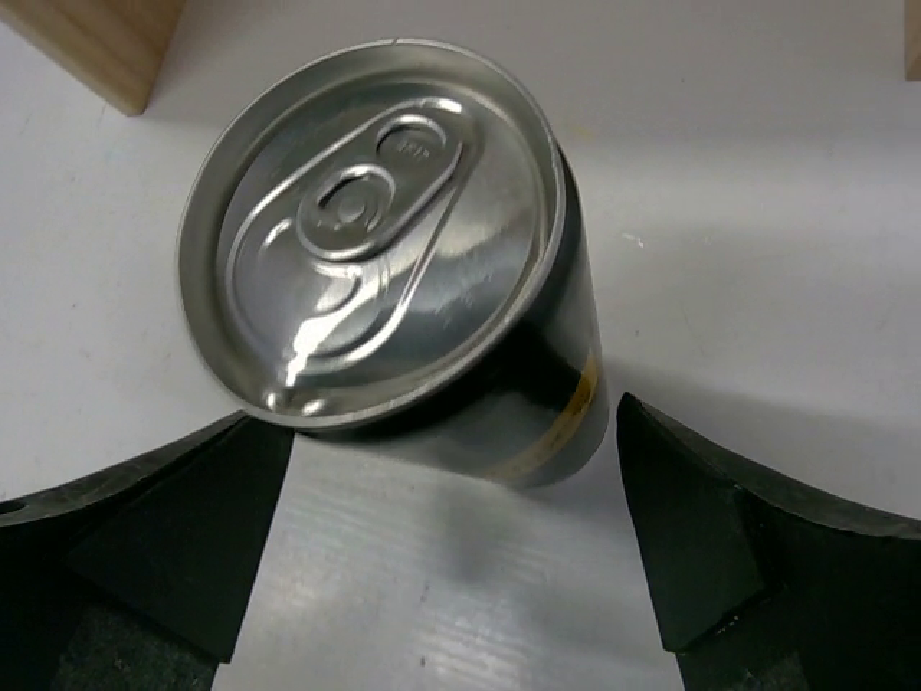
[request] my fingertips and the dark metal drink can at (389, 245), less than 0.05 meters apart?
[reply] no
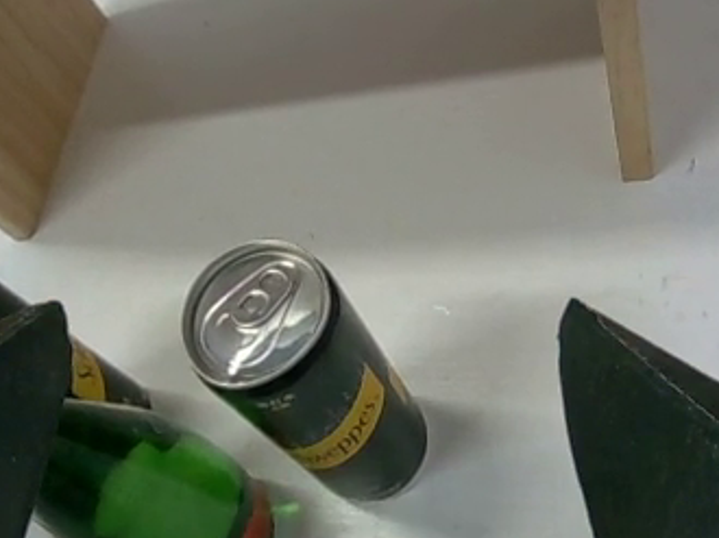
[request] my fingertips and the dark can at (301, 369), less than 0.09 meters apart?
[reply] no
